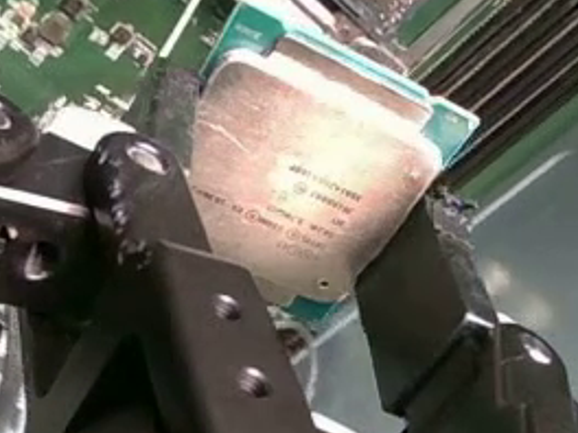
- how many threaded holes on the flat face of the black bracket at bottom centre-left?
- two
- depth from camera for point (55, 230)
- 106 millimeters
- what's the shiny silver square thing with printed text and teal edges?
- a CPU
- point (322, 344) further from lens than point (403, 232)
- yep
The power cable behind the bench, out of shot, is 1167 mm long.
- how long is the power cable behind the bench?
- The power cable is 1167 mm long.
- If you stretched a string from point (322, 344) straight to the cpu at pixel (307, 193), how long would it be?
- 176 millimeters
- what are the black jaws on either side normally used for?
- gripping and holding objects
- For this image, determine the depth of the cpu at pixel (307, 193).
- 149 millimeters
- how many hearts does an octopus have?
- three
